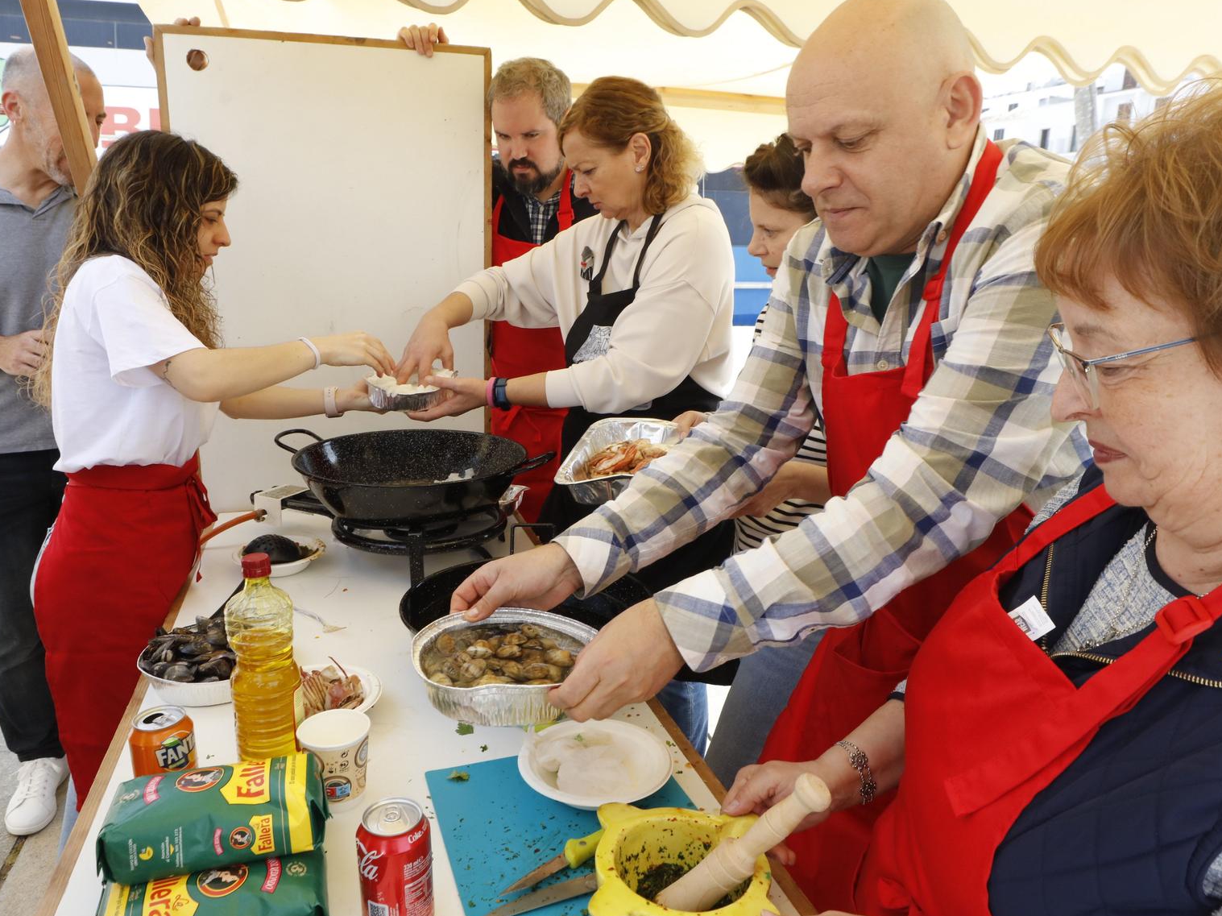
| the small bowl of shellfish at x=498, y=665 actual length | 0.21 m |
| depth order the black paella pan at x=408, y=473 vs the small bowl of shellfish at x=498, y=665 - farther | The black paella pan |
